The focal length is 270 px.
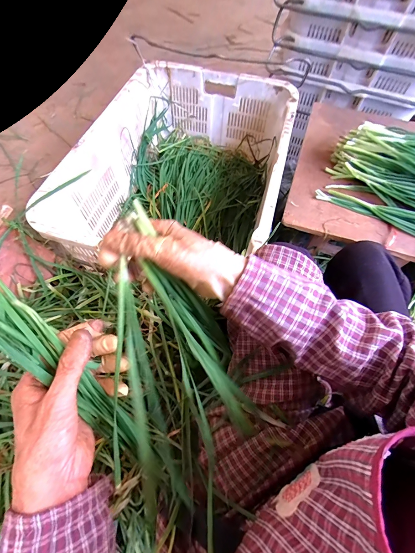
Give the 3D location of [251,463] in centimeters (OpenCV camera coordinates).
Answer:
(5.5, 23.3, 33.5)

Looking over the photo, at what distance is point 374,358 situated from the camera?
0.27m

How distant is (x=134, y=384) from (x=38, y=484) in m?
0.09

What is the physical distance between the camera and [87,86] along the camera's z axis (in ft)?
4.64

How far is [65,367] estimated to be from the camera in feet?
0.70

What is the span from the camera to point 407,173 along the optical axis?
489mm

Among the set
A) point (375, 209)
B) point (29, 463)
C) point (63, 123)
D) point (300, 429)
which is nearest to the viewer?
point (29, 463)

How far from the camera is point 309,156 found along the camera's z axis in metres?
0.60

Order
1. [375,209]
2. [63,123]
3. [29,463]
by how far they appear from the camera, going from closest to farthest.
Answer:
[29,463], [375,209], [63,123]

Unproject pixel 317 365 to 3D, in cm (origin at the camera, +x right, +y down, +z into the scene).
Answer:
(11.4, 9.2, 27.9)

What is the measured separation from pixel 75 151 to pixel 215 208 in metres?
0.38

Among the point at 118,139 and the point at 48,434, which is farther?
the point at 118,139

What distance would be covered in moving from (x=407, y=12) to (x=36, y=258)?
3.319 ft

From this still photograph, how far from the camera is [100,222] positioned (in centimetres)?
75.5

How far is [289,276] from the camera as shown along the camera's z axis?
10.32 inches

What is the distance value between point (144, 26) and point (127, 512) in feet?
7.05

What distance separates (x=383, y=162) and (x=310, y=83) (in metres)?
0.44

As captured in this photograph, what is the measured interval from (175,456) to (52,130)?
137.9cm

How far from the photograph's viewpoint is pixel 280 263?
0.38 metres

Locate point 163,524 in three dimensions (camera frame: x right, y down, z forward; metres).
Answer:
(-0.056, 0.321, 0.350)

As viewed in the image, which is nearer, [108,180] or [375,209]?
[375,209]

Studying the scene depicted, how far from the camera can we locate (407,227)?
490mm

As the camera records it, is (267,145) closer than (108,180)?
No
